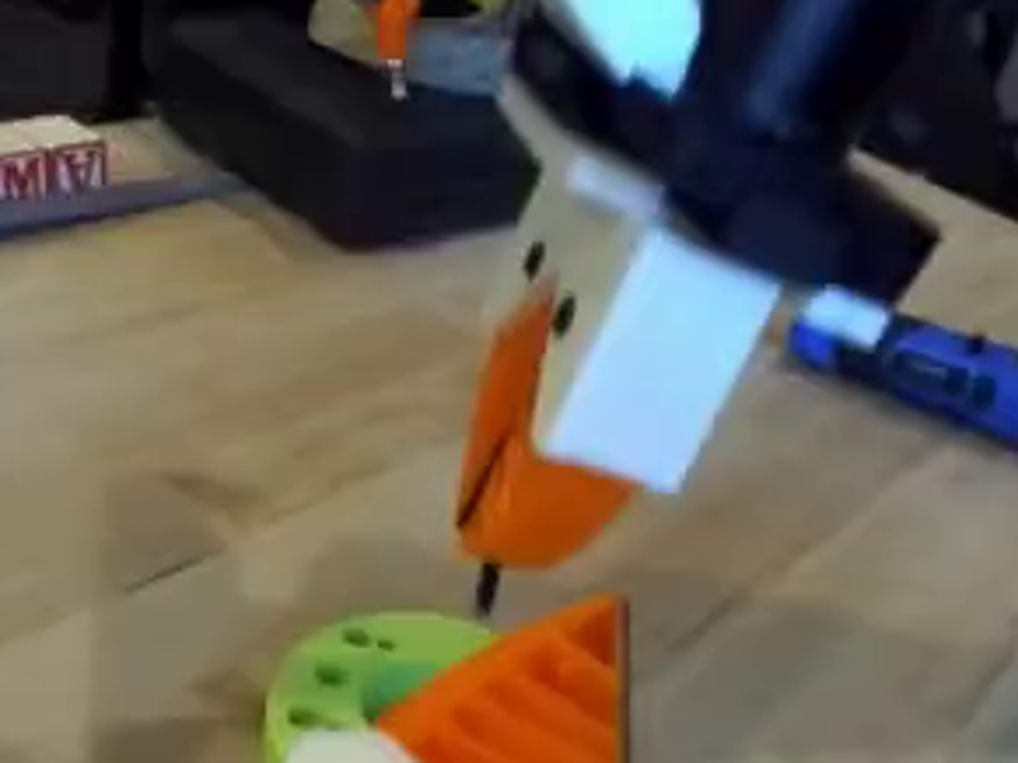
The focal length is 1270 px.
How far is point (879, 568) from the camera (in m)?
0.520
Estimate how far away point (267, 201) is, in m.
0.655
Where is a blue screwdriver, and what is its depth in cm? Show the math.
Location: (998, 393)
Endpoints: (980, 437), (1010, 343)
Size in pixels = sqrt((1010 - 980)**2 + (437 - 343)**2) = 99 px
Physical size ~ 4.7 cm
Distance from the camera = focal length * physical size / size in pixels = 1270 * 4.7 / 99 = 60.3 cm
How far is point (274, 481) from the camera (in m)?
0.467
